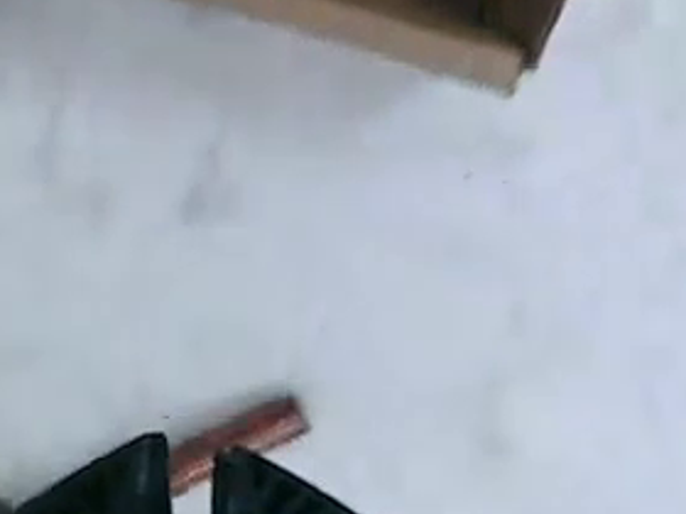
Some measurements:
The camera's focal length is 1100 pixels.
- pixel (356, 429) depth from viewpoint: 8.6 inches.
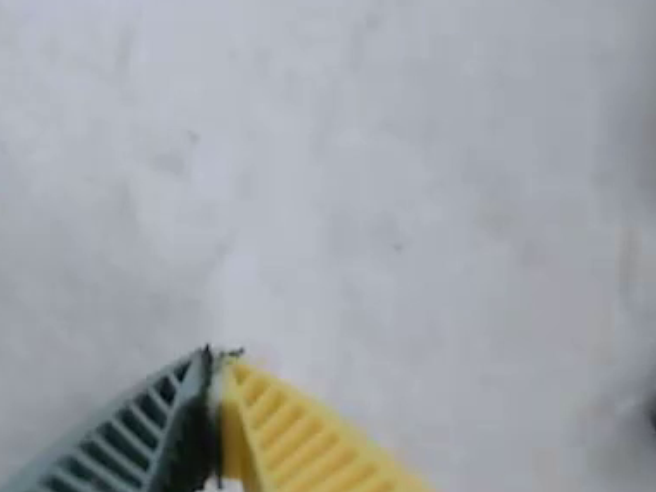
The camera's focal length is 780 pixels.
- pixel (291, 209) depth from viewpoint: 5.9 inches.
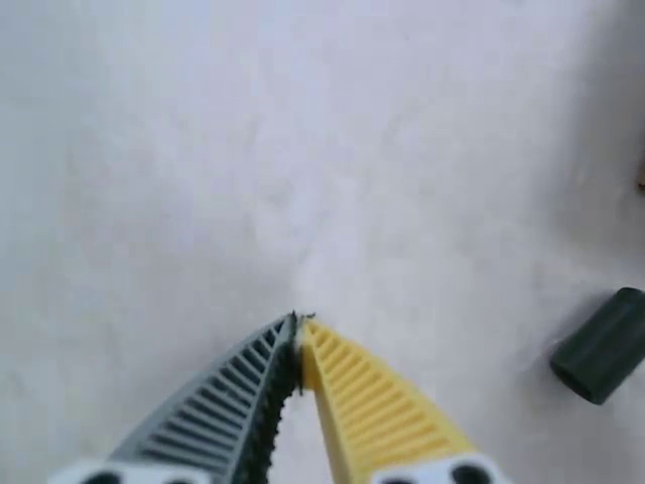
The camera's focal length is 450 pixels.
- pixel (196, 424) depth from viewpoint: 3.4 inches.
